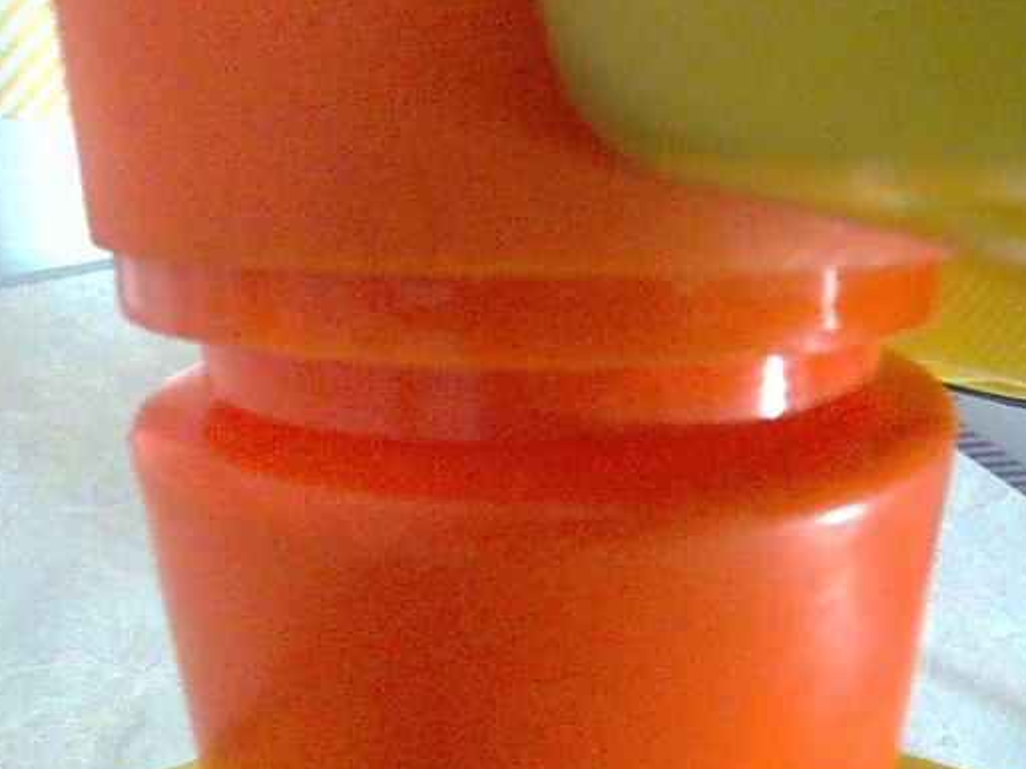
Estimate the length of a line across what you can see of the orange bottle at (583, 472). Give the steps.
Actual size ≈ 5.2 cm
Opposite edges: (138, 472), (945, 472)
Apparent size = 945 - 138 = 807 px
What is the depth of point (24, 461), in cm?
32.7
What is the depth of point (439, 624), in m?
0.044
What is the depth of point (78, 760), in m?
0.251
